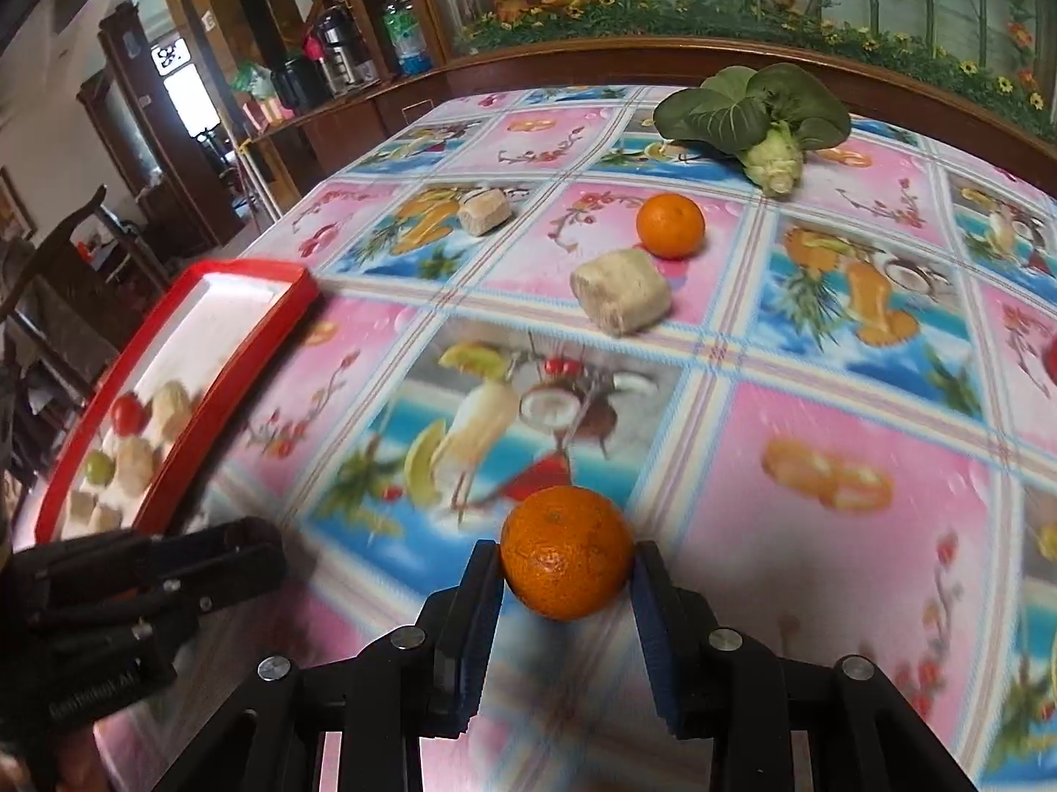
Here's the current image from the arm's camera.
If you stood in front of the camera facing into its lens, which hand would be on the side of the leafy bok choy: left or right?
Left
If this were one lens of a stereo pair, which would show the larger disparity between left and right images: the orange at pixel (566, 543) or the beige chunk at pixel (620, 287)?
The orange
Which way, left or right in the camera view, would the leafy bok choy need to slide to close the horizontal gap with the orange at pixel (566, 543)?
Left
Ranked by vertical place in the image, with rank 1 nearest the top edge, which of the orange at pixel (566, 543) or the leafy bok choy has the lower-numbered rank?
The leafy bok choy
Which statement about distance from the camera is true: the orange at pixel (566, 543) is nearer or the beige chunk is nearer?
The orange is nearer
